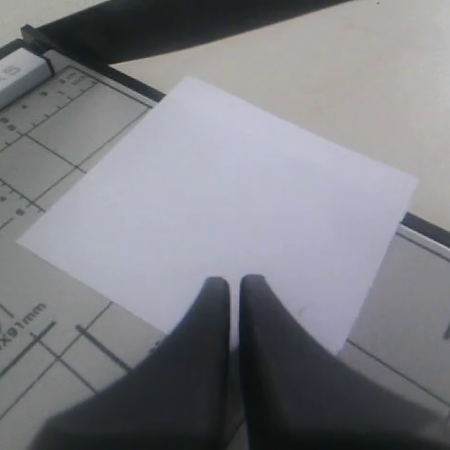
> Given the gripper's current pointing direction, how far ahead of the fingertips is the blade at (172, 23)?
3.0 in more.
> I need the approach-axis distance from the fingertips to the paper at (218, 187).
2.6 in or so.
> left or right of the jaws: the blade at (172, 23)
Should be left.
